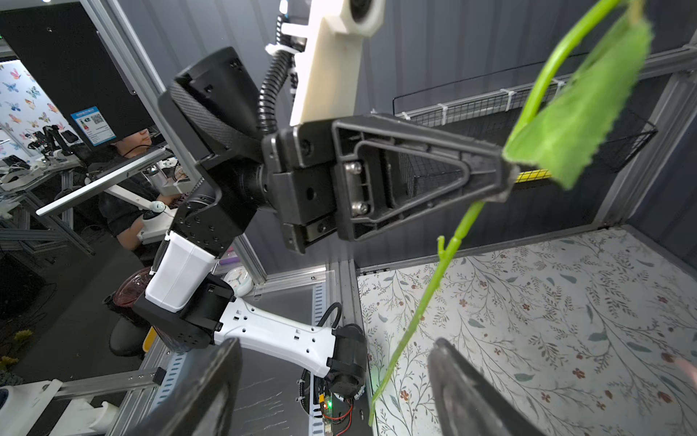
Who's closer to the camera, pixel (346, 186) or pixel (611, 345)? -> Pixel (346, 186).
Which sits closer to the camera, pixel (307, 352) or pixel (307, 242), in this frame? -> Pixel (307, 242).
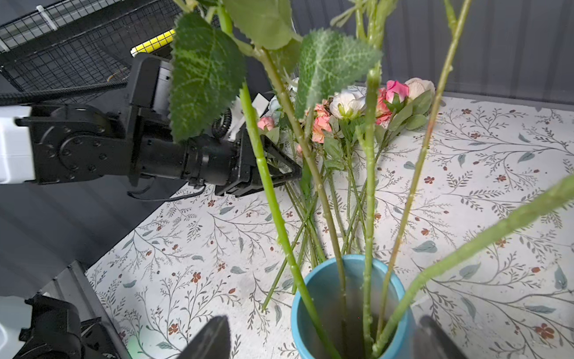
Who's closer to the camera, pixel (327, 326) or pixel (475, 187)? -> Pixel (327, 326).
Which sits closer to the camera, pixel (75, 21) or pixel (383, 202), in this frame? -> Pixel (383, 202).
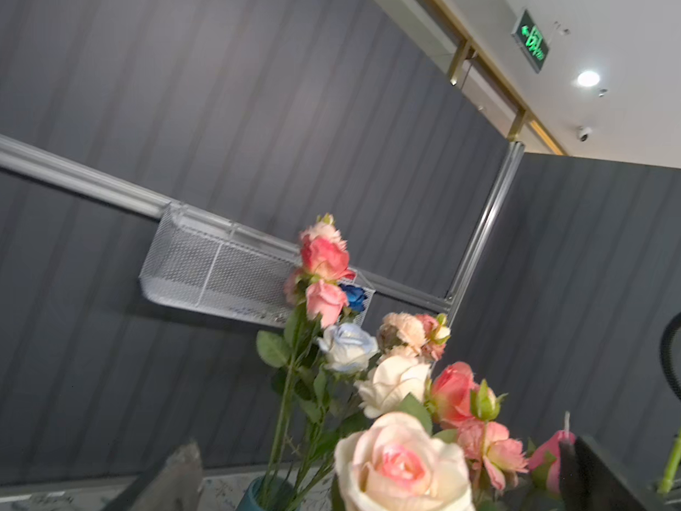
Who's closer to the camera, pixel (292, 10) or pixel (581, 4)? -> Pixel (292, 10).
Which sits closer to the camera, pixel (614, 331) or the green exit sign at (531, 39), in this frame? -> Pixel (614, 331).
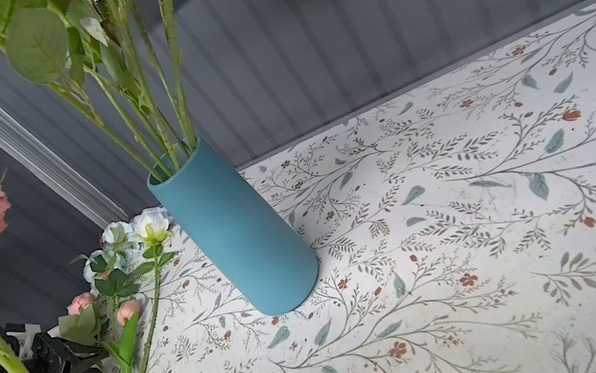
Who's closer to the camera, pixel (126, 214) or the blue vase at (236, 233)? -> The blue vase at (236, 233).
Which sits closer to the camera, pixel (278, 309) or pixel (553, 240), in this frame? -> Pixel (553, 240).
